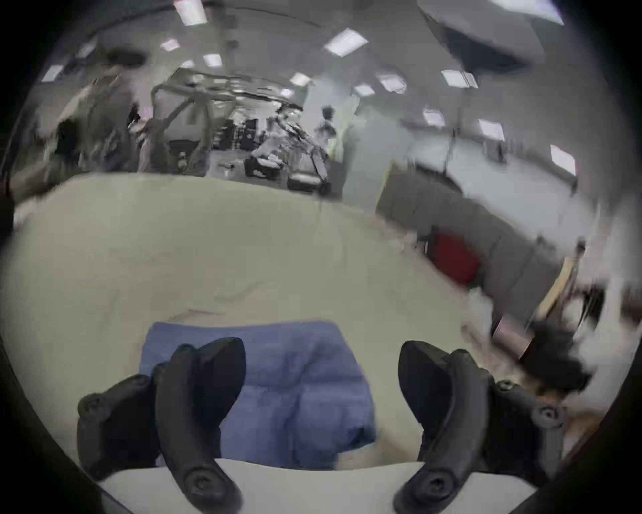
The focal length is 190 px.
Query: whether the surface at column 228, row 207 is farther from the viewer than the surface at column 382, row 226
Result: nope
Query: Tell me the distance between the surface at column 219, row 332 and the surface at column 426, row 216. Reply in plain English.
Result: The 3D distance between the surface at column 219, row 332 and the surface at column 426, row 216 comes to 102.9 centimetres.
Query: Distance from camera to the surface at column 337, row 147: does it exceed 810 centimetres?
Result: nope
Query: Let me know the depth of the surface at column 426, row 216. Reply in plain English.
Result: The surface at column 426, row 216 appears at a camera distance of 90.2 centimetres.
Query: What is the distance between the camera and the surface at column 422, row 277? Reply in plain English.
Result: The range from the camera to the surface at column 422, row 277 is 65.9 centimetres.
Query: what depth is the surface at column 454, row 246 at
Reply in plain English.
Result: The distance between the camera and the surface at column 454, row 246 comes out to 69.1 centimetres.
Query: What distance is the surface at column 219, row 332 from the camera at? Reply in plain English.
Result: The z-distance from the camera to the surface at column 219, row 332 is 20.9 centimetres.
